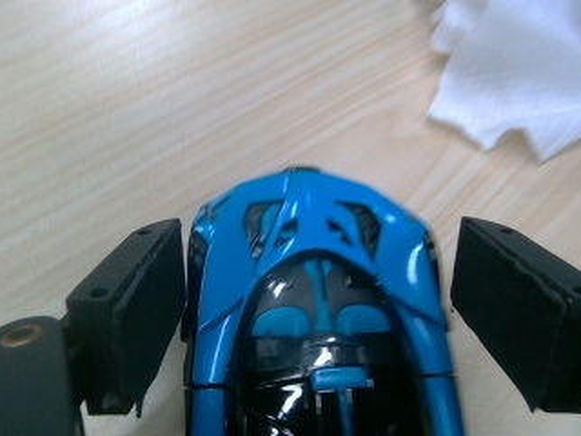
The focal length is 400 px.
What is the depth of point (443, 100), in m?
0.161
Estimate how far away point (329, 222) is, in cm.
9.2
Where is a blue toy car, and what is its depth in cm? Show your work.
Location: (315, 329)
Opposite edges: (187, 302), (438, 300)
Span in pixels = sqrt((438 - 187)**2 + (302 - 300)**2) = 251 px
Physical span ~ 5.4 cm
Distance from the camera = focal length * physical span / span in pixels = 400 * 5.4 / 251 = 8.6 cm
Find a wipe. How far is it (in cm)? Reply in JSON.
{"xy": [554, 73], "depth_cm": 15.5}
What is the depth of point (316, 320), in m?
0.082
